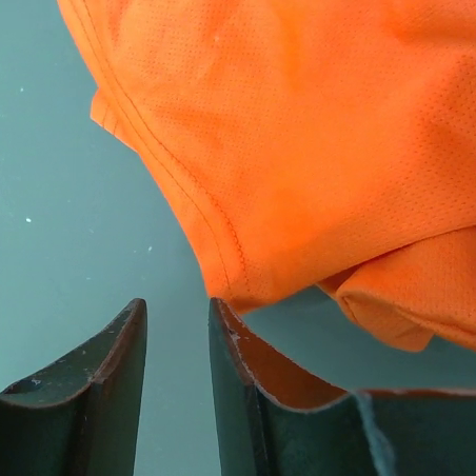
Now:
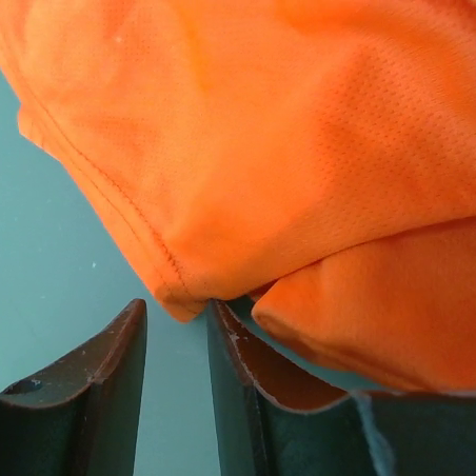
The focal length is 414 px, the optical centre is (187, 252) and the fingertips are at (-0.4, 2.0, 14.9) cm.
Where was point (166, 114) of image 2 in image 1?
[254, 111]
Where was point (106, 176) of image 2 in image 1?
[183, 166]
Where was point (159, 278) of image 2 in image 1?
[220, 264]
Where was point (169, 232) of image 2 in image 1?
[241, 221]
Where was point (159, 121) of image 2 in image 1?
[245, 117]
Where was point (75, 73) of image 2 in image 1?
[167, 67]
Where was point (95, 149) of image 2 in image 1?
[175, 140]
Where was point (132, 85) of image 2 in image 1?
[223, 82]
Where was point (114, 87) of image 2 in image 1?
[205, 83]
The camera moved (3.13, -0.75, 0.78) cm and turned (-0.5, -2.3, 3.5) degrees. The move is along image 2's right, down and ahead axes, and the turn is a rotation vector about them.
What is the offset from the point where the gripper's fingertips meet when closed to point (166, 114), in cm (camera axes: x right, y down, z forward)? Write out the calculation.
Match in image 1: (254, 111)
Lens distortion: small
With the camera's turn undone = (254, 111) rotated by (0.5, 2.3, -3.5) degrees = (262, 102)
Parallax in x = 262 - 166 = 96 px
Pixels from centre = 262 - 187 = 75 px
Depth = (focal length * move right - pixels from centre * move ahead) / parallax = (414 * 3.13 - 75 * 0.78) / 96 = (1295.82 - 58.5) / 96 = 1237.32 / 96 = 12.9 cm
Right of the camera = (x - centre x) * depth / focal length = (166 - 187) * 12.9 / 414 = -0.7 cm
Down from the camera = (y - centre y) * depth / focal length = (114 - 252) * 12.9 / 414 = -4.3 cm
From the fingertips = (right, down, depth) - fingertips = (-0.7, -4.3, 12.9) - (-0.4, 2.0, 14.9) = (-0.3, -6.3, -2.0) cm
Would closing now pinch that exact spot? no
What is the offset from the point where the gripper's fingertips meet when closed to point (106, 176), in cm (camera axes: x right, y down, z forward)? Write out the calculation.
Match in image 1: (183, 166)
Lens distortion: small
With the camera's turn undone = (183, 166) rotated by (0.5, 2.3, -3.5) degrees = (194, 162)
Parallax in x = 194 - 106 = 88 px
Pixels from centre = 194 - 187 = 7 px
Depth = (focal length * move right - pixels from centre * move ahead) / parallax = (414 * 3.13 - 7 * 0.78) / 88 = (1295.82 - 5.46) / 88 = 1290.36 / 88 = 14.7 cm
Right of the camera = (x - centre x) * depth / focal length = (106 - 187) * 14.7 / 414 = -2.9 cm
Down from the camera = (y - centre y) * depth / focal length = (176 - 252) * 14.7 / 414 = -2.7 cm
From the fingertips = (right, down, depth) - fingertips = (-2.9, -2.7, 14.7) - (-0.4, 2.0, 14.9) = (-2.5, -4.7, -0.2) cm
Would closing now pinch that exact spot? no
